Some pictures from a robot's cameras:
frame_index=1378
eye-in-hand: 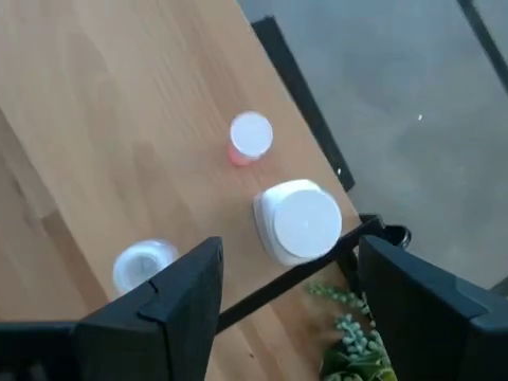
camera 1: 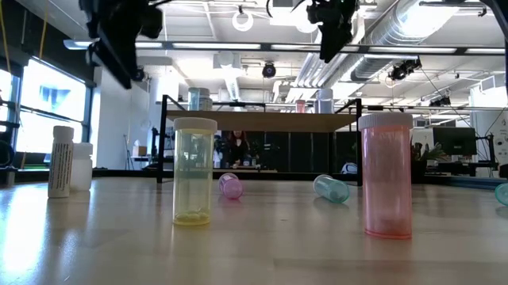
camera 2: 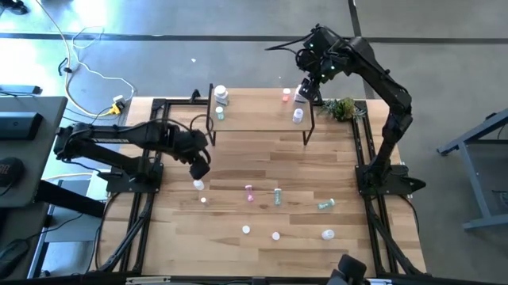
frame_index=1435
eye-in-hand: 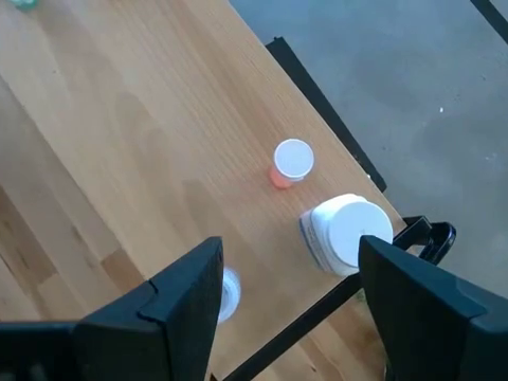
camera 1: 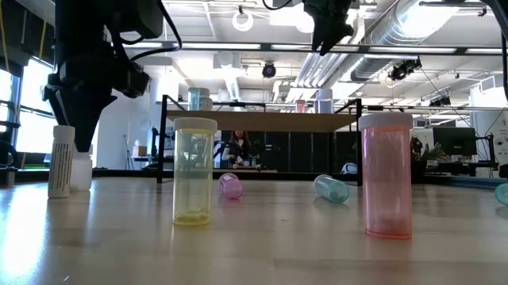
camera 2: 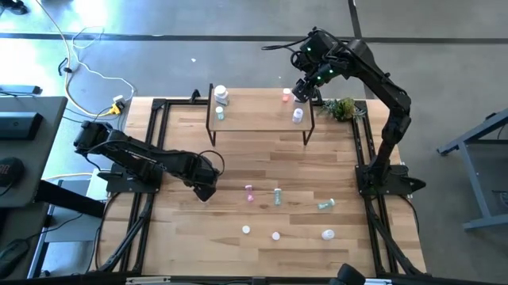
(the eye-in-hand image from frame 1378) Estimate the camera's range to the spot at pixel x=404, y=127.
about 134.7 centimeters
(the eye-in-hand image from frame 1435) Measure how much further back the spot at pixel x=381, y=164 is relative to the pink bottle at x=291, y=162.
about 106.5 centimeters
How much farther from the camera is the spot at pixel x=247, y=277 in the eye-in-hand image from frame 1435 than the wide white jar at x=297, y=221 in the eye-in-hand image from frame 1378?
9.1 centimeters
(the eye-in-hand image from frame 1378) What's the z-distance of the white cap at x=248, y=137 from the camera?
about 21.0 centimeters
